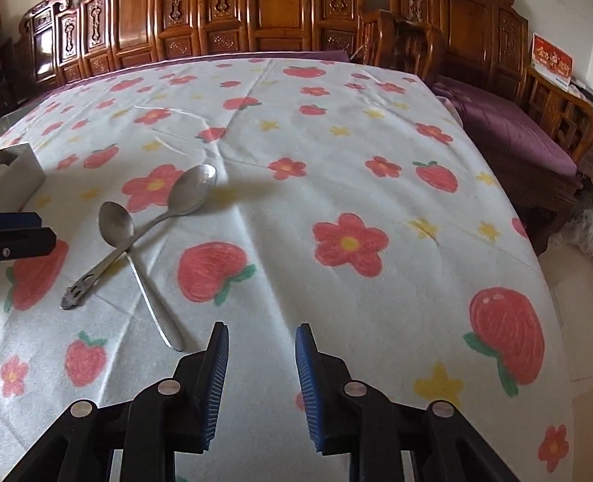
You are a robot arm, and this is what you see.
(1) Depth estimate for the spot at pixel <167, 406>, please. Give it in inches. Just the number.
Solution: 2.5
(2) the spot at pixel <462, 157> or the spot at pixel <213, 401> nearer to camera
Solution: spot at pixel <213, 401>
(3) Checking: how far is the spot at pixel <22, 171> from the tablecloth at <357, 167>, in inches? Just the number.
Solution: 14.8
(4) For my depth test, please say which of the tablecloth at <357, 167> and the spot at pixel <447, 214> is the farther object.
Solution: tablecloth at <357, 167>
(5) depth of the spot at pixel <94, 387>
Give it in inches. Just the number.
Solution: 4.9
